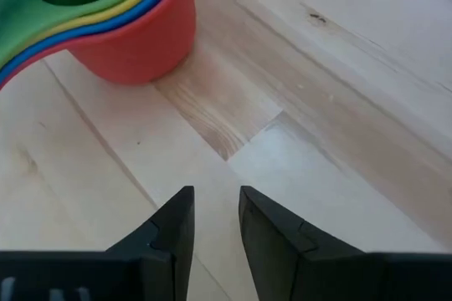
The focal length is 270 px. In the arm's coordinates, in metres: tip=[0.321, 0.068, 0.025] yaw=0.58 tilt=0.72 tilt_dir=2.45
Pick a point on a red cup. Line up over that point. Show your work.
Red cup: at (140, 51)
Spot straight below the gripper: (227, 208)
Gap right in the image ≈ -0.036 m
Gap up in the image ≈ 0.073 m
Image right, in the arm's axes = (cos(yaw), sin(yaw)) = (cos(0.58), sin(0.58)) = (0.836, 0.548)
Image up, in the arm's axes = (-sin(yaw), cos(yaw)) = (-0.548, 0.836)
Move = gap right · image right + gap up · image up = -0.036 · (0.836, 0.548) + 0.073 · (-0.548, 0.836) = (-0.070, 0.041) m
Goal = tip + move = (0.321, 0.068) + (-0.070, 0.041) = (0.251, 0.109) m
Length of the move = √((-0.070)² + 0.041²) = 0.081 m
Lined up before moving (within 0.02 m)? 0.081 ≥ 0.02, so no
